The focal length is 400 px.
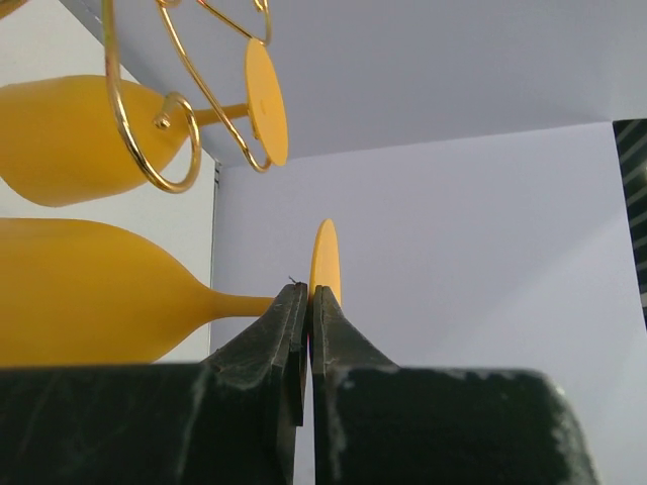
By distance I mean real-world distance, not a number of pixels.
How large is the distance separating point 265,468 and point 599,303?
36.95 inches

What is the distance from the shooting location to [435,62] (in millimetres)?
712

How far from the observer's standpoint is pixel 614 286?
80.9cm

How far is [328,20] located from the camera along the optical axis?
0.62m

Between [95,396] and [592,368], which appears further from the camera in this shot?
[592,368]

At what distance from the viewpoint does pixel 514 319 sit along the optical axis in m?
0.82

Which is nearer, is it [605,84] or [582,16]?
[582,16]

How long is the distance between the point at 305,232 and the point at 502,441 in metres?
0.93

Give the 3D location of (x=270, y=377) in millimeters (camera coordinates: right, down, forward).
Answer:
(-9, 21, 65)

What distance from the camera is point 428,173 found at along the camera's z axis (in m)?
0.94

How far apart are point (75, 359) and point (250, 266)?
2.630 feet

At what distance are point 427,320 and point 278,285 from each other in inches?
13.57

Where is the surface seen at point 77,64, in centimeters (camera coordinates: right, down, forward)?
(-35.3, -25.7, 55.1)

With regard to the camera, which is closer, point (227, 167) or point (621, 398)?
point (621, 398)

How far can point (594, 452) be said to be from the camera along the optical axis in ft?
2.40

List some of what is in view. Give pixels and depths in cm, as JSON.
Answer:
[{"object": "gold curl", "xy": [136, 152], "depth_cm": 12.5}]

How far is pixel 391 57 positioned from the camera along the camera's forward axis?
2.282ft

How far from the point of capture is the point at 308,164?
1.01 m
